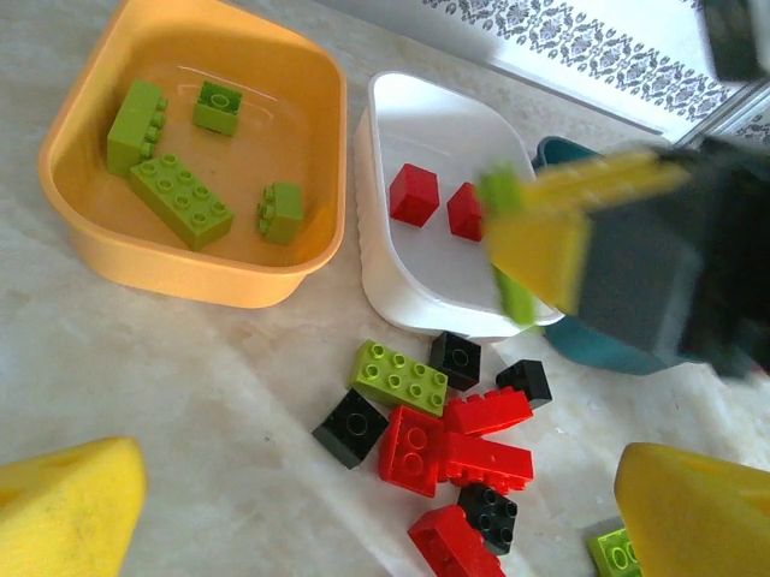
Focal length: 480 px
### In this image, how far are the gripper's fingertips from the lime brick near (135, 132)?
11.6 in

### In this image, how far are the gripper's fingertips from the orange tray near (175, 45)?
15.6 in

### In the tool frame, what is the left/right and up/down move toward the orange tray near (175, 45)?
left 6.5 in, then up 3.4 in

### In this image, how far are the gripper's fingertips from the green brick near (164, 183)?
10.7 in

